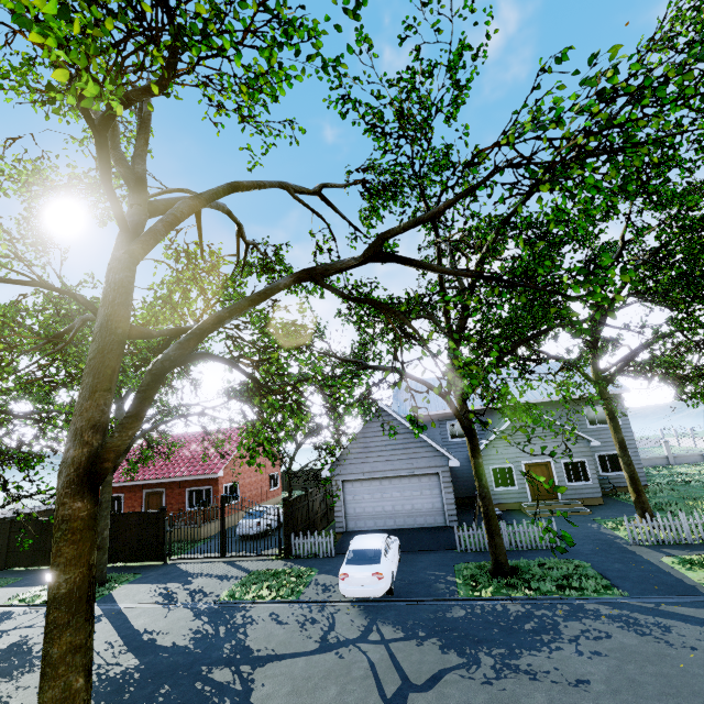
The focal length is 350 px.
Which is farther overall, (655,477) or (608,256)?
(655,477)

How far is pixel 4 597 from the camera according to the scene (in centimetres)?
1512

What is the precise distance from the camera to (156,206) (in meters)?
6.83

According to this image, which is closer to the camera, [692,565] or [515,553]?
[692,565]

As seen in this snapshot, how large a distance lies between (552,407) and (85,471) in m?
26.2

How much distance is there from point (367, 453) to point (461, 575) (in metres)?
7.12

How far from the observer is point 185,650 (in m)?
9.52

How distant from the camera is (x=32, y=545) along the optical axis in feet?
63.5

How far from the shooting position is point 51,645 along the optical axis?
4016 mm

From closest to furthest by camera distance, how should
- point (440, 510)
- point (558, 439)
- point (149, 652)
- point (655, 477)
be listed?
1. point (149, 652)
2. point (440, 510)
3. point (558, 439)
4. point (655, 477)

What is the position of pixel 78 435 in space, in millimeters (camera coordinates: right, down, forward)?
(-3522, 1070, 4535)

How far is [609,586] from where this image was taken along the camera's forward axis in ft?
35.0

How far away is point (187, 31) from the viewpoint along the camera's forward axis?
459cm

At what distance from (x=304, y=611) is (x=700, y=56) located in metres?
14.3

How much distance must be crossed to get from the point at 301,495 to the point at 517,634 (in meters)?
12.2

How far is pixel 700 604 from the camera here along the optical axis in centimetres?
927

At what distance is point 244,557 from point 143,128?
17274 mm

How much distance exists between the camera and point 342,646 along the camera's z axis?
898cm

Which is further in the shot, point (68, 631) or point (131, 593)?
point (131, 593)

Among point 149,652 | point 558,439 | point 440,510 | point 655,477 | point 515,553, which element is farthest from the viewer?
point 655,477

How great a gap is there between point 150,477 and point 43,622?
12166 millimetres

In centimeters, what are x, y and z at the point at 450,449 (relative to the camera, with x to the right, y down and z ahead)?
(697, 690, 2494)

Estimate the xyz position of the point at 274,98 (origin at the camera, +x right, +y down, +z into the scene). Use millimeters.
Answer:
(-1108, -3624, 5031)
